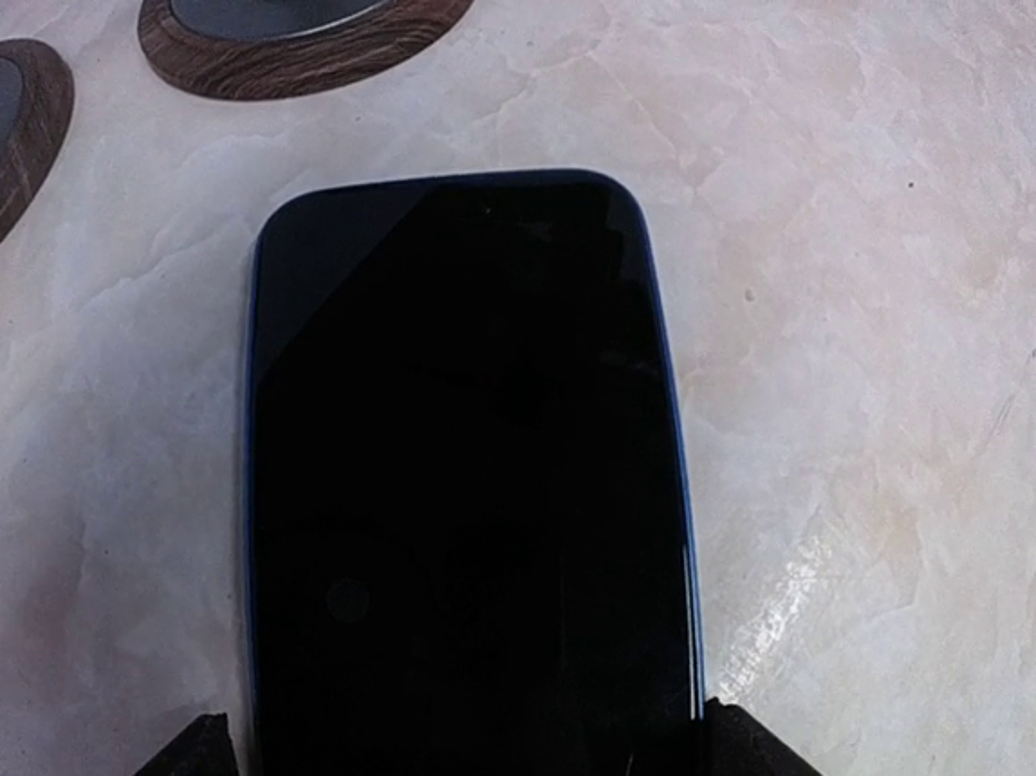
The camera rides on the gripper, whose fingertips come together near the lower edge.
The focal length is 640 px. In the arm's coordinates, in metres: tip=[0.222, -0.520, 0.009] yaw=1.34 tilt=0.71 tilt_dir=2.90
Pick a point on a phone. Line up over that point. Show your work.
Phone: pixel (477, 612)
Spot straight below the gripper: (468, 749)
Gap right in the picture ≈ 0.002 m
Gap up in the picture ≈ 0.022 m
Picture right, in the arm's axes = (cos(yaw), sin(yaw)) = (cos(1.34), sin(1.34)) = (0.229, 0.973)
Picture up, in the arm's axes = (-sin(yaw), cos(yaw)) = (-0.973, 0.229)
Move = gap right × picture right + gap up × picture up = 0.002 × (0.229, 0.973) + 0.022 × (-0.973, 0.229) = (-0.021, 0.007) m
New position = tip + move = (0.222, -0.520) + (-0.021, 0.007) = (0.201, -0.513) m
Distance to move = √((-0.021)² + 0.007²) = 0.022 m
Lined up before moving (within 0.02 m)? 0.022 ≥ 0.02, so no
